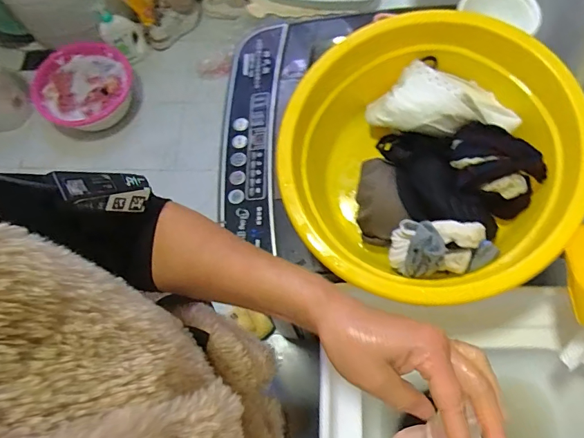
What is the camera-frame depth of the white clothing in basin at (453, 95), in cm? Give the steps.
Edges: (368, 104), (521, 123)
Physical size across the line of sight ≈ 20.3 cm
Size in pixels = √((521 − 368)² + (123 − 104)²) = 154 px
Focal length ≈ 420 px
Distance from the camera = focal length × physical size / size in pixels = 420 × 20.3 / 154 = 55.4 cm
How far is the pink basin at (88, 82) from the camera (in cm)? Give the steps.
Edges: (29, 87), (133, 87)
Physical size across the line of sight ≈ 38.6 cm
Size in pixels = 133 − 29 = 104 px
Distance from the camera = focal length × physical size / size in pixels = 420 × 38.6 / 104 = 155.9 cm
